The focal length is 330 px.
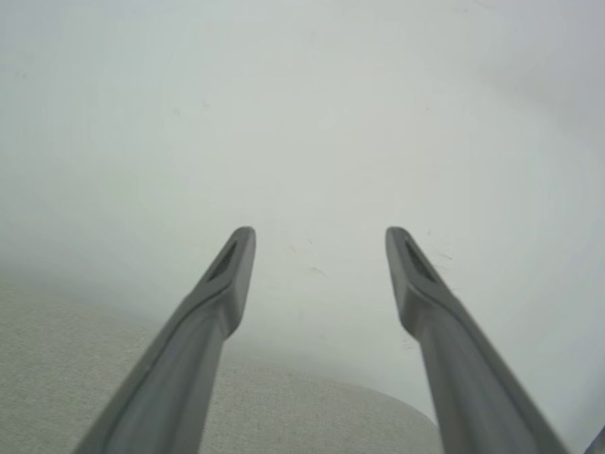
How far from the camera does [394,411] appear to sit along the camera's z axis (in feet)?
1.455

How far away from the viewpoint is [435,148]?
0.520m

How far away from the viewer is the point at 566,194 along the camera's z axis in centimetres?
53.5

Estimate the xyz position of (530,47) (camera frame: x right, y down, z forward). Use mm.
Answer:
(349, -275, 473)

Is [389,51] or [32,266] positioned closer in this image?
[389,51]

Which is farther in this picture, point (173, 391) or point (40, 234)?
point (40, 234)

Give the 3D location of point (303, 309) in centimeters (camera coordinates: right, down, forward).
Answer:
(0.1, 15.1, 61.1)

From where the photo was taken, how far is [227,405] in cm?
35.8

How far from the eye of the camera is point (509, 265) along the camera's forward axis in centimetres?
57.4

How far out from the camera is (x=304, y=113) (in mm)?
512

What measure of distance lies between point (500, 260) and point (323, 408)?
0.403m

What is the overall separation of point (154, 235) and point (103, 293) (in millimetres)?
155

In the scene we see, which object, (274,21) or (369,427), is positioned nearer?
(369,427)

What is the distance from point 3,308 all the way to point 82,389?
0.161 meters

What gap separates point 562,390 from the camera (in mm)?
653

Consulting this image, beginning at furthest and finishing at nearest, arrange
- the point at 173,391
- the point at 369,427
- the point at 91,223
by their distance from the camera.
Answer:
the point at 91,223 → the point at 369,427 → the point at 173,391

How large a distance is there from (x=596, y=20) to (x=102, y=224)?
860mm

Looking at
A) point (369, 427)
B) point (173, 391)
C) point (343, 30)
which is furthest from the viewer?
point (343, 30)

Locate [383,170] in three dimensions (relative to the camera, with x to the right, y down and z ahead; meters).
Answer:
(0.133, -0.093, 0.533)

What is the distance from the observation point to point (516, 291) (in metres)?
0.589

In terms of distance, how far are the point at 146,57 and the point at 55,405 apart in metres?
0.462

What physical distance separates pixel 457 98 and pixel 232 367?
19.87 inches

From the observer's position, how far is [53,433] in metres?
0.274
